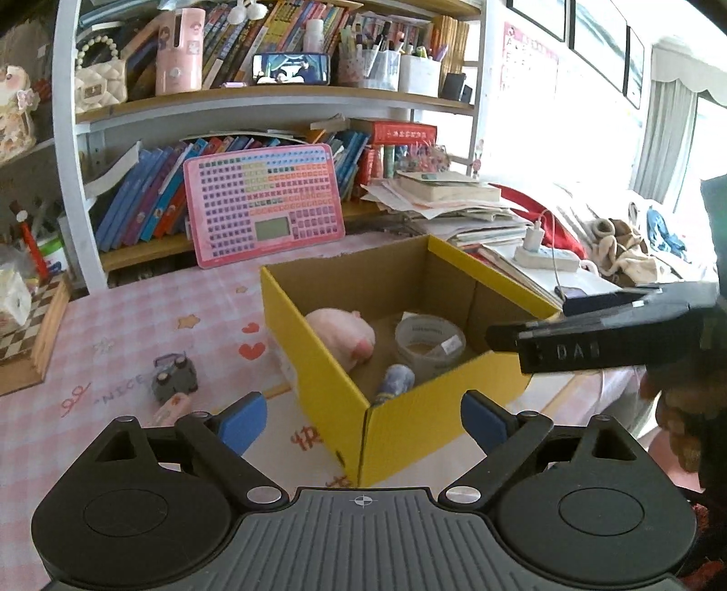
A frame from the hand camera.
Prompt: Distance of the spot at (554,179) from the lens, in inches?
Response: 60.4 in

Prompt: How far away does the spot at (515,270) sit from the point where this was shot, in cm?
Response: 64.2 cm

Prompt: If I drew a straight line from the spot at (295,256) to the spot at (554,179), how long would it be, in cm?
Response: 154.1 cm

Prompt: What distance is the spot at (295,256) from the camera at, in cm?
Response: 66.5 cm

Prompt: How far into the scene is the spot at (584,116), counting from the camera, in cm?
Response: 155.9 cm

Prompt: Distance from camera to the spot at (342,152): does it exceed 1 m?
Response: Nope

